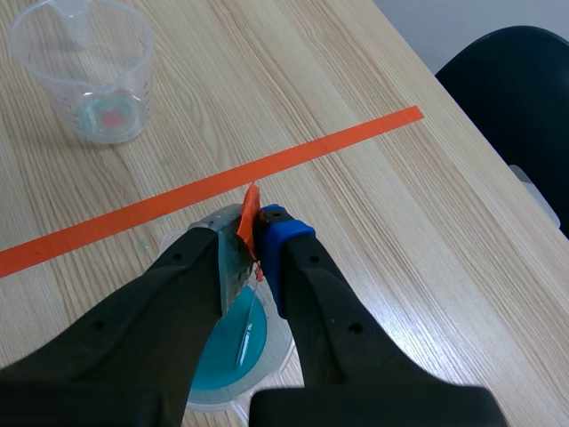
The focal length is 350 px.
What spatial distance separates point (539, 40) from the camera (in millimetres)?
436

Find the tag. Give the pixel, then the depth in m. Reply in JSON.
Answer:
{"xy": [247, 225], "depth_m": 0.118}

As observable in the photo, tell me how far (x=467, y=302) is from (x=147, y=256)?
0.30m

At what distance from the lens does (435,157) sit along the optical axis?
0.40m

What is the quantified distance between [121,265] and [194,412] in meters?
0.12

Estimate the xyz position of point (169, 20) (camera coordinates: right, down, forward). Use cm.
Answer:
(-13.8, -21.9, 39.5)

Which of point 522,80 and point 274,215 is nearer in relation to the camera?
point 274,215

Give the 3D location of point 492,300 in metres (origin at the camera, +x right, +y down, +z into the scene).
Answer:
(0.201, 0.088, 0.340)

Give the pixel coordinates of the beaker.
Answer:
(233,350)

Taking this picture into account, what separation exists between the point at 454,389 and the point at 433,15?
100.8 cm

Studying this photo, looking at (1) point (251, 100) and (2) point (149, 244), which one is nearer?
(2) point (149, 244)

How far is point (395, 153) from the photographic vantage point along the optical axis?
0.39m

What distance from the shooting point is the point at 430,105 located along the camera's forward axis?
0.43 metres

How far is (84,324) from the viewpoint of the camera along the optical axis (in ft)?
0.21

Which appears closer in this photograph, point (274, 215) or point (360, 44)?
point (274, 215)

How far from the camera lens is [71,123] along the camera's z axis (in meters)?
0.28

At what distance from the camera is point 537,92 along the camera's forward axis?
0.45m

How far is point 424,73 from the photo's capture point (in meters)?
0.46
